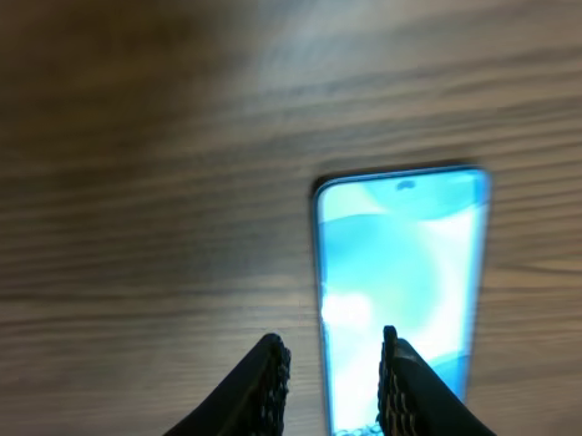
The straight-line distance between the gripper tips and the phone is 8.8 cm.
